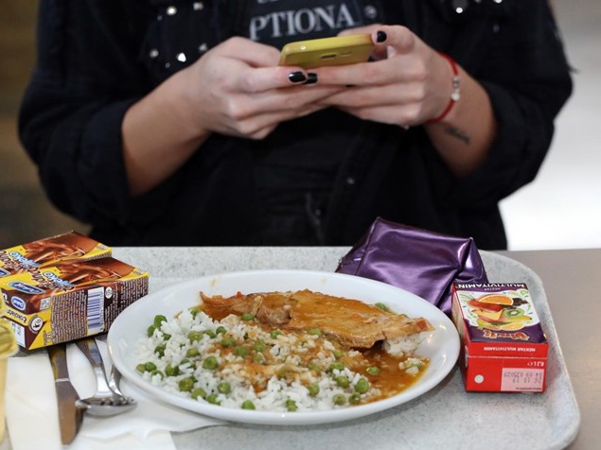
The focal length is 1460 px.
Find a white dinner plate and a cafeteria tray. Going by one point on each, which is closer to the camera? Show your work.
White dinner plate: at (284, 281), depth: about 119.3 cm
Cafeteria tray: at (249, 445), depth: about 99.0 cm
Depths: 99.0 < 119.3
Closer to the camera: cafeteria tray
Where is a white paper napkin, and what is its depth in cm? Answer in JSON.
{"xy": [93, 429], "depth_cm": 99.2}
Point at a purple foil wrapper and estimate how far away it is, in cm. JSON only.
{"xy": [415, 261], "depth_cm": 119.3}
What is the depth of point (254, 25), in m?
1.498
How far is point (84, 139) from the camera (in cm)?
151.6
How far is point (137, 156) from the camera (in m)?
1.513
